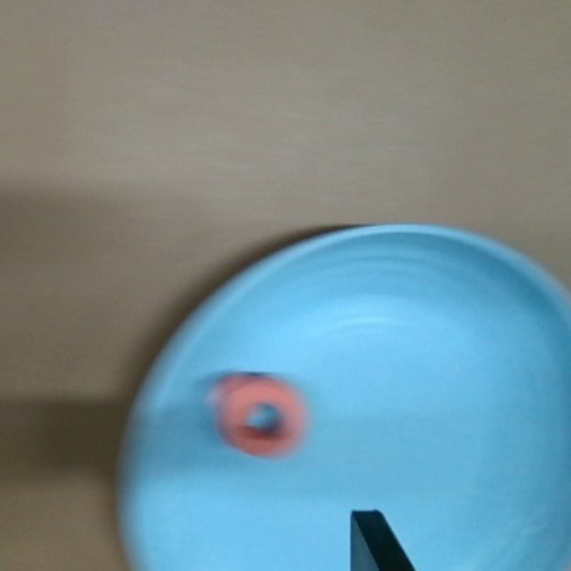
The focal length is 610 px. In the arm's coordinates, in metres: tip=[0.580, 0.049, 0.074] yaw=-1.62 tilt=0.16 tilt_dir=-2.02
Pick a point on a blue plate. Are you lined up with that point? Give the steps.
Blue plate: at (449, 370)
Spot straight below the gripper: (157, 433)
Error right in the picture ≈ 0.119 m
Error up in the picture ≈ 0.014 m
Picture right, in the arm's axes = (cos(yaw), sin(yaw)) = (cos(-1.62), sin(-1.62)) = (-0.049, -0.999)
Picture up, in the arm's axes = (-sin(yaw), cos(yaw)) = (0.999, -0.049)
Move = error right × picture right + error up × picture up = 0.119 × (-0.049, -0.999) + 0.014 × (0.999, -0.049) = (0.008, -0.120) m
Goal = tip + move = (0.580, 0.049) + (0.008, -0.120) = (0.588, -0.071) m
Distance to move = √(0.008² + (-0.120)²) = 0.120 m
Lined up (within 0.02 m)? 0.120 ≥ 0.02, so no
